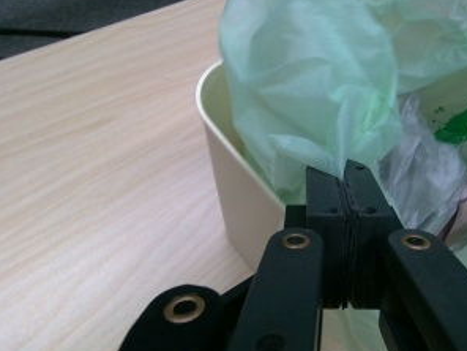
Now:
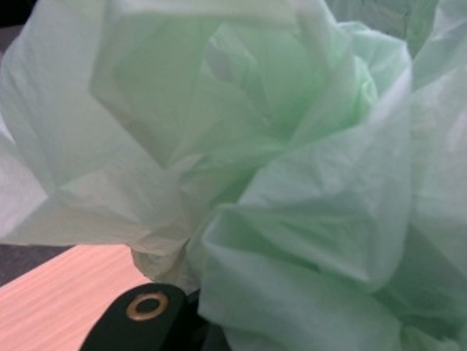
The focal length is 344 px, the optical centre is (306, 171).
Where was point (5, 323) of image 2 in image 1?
out of view
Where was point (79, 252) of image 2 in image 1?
[13, 66]
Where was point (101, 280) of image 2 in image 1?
[41, 102]
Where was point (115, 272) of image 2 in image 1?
[60, 96]
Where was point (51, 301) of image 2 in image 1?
out of view
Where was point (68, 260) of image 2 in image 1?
out of view
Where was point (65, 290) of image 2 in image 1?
out of view
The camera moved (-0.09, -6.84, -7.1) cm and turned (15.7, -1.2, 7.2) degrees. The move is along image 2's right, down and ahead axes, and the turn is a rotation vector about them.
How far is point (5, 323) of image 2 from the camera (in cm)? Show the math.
Match in image 1: out of view, so can't triangulate
Depth ≈ 33.5 cm
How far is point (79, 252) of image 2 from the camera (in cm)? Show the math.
Match in image 1: (13, 66)
Lens distortion: small
Corrected for the turn = (13, 66) rotated by (-15.7, 1.2, -7.2) degrees = (29, 199)
Shift in y = 199 - 252 = -53 px
Pixels from centre = 199 - 171 = 28 px
Depth = (focal length · move down - pixels from centre · move ahead) / shift = (344 · (-6.84) - 28 · (-7.1)) / (-53) = (-2352.96 - (-198.8)) / (-53) = -2154.16 / (-53) = 40.6 cm
